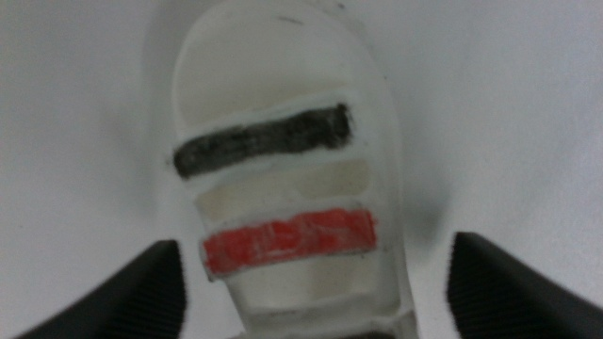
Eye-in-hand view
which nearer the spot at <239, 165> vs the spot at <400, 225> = spot at <239, 165>
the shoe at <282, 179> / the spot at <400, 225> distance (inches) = 2.1
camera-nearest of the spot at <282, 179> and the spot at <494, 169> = spot at <282, 179>
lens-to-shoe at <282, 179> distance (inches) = 3.5
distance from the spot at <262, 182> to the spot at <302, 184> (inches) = 0.3
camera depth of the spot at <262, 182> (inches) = 3.5
